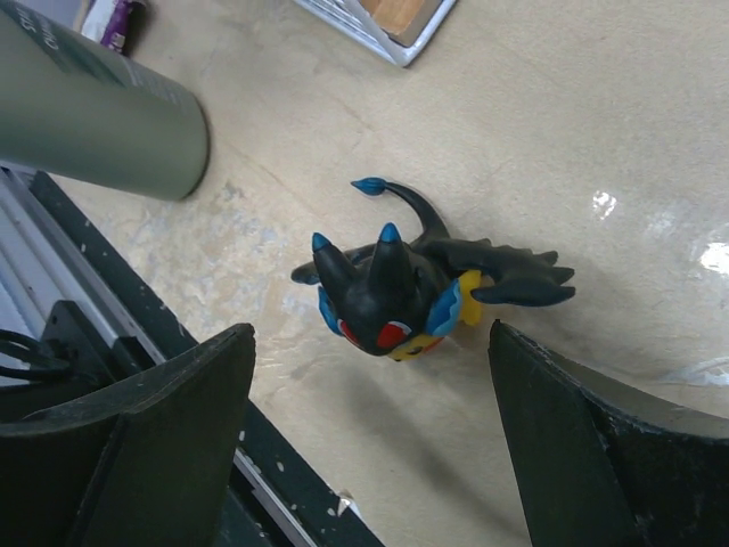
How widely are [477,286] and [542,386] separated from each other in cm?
3.7

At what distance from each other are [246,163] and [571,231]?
165 mm

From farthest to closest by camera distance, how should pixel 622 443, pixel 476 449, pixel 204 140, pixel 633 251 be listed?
pixel 204 140 → pixel 476 449 → pixel 633 251 → pixel 622 443

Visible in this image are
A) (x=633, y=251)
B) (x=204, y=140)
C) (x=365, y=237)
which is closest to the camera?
(x=633, y=251)

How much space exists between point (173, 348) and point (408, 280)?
0.203m

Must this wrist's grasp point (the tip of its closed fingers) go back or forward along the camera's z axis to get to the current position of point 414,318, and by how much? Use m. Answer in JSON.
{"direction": "back", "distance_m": 0.031}

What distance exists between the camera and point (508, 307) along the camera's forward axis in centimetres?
15.6

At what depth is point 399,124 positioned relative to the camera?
187mm

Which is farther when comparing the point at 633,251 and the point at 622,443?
the point at 633,251

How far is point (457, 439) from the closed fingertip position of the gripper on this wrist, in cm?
5.2

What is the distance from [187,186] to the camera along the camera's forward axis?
0.247 m

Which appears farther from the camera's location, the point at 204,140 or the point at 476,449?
the point at 204,140

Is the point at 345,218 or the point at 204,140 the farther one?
the point at 204,140

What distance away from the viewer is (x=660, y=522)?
0.207 feet

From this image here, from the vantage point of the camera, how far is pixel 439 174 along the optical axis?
6.90 inches

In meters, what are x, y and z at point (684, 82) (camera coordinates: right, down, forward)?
(0.094, -0.060, 0.134)

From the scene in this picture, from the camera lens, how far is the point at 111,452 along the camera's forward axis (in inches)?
2.71

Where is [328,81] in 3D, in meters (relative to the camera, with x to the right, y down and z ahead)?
(-0.021, -0.094, 0.210)

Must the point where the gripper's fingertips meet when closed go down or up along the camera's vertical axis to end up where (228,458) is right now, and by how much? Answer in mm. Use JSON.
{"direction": "down", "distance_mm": 31}

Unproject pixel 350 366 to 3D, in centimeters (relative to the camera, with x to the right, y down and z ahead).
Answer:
(-1.0, 3.6, 18.9)

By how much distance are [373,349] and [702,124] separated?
0.117m

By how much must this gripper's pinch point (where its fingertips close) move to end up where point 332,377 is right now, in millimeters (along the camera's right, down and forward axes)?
(-16, 24, 44)

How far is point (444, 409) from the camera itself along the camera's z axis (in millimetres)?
165

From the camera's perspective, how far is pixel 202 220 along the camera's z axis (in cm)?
25.1

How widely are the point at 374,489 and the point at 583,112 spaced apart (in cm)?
15.9

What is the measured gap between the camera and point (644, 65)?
0.140m

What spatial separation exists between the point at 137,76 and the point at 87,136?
4.4 centimetres
